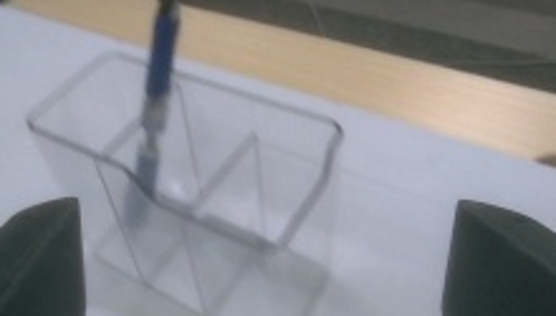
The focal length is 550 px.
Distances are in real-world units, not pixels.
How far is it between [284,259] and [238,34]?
13.03 inches

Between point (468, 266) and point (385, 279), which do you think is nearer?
point (468, 266)

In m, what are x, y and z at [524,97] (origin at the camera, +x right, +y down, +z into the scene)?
(0.179, -0.044, 0.430)

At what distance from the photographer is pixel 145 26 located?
51.8 cm

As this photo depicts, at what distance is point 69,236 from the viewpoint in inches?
3.39

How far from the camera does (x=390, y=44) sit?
5.522ft

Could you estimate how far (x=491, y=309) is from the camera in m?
0.091

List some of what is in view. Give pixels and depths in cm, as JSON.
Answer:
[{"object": "holder", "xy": [236, 233], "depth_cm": 20.5}, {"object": "pen", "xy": [160, 64], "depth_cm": 24.5}]

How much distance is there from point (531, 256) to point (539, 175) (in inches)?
11.28

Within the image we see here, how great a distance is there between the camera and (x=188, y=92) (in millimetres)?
256

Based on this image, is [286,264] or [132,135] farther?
[132,135]

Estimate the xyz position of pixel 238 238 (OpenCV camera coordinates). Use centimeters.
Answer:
(-1.5, 3.0, 20.4)

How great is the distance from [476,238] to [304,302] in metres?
0.179

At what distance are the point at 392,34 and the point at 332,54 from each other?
1.305m

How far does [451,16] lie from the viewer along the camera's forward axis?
177.9cm

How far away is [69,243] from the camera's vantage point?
0.282 feet

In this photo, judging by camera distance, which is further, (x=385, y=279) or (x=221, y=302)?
(x=385, y=279)

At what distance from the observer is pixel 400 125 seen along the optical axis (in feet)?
1.241
